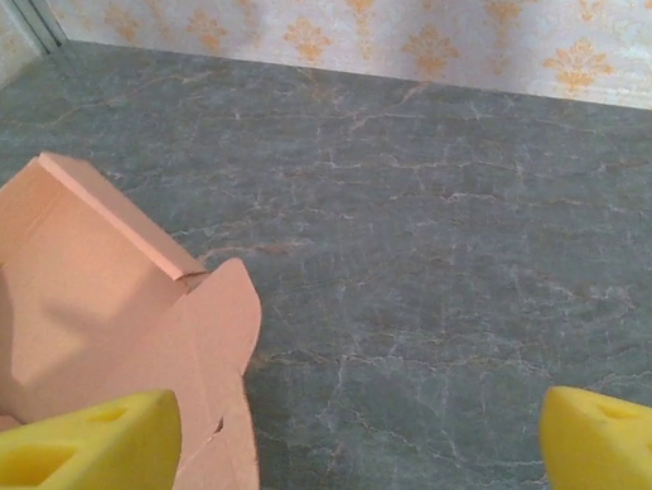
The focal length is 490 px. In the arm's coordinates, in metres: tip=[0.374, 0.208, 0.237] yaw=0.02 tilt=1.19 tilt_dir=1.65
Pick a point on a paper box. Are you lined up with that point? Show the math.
Paper box: at (80, 308)
Going straight down, the gripper lands: below the picture
Error right in the picture ≈ -0.182 m
Error up in the picture ≈ 0.117 m
Picture right, in the arm's axes = (cos(yaw), sin(yaw)) = (cos(0.02), sin(0.02)) = (1.000, 0.020)
Picture up, in the arm's axes = (-sin(yaw), cos(yaw)) = (-0.020, 1.000)
Move = error right × picture right + error up × picture up = -0.182 × (1.000, 0.020) + 0.117 × (-0.020, 1.000) = (-0.184, 0.113) m
New position = tip + move = (0.374, 0.208) + (-0.184, 0.113) = (0.190, 0.321) m
Length of the move = √((-0.184)² + 0.113²) = 0.216 m
Lined up (within 0.02 m)? 0.216 ≥ 0.02, so no
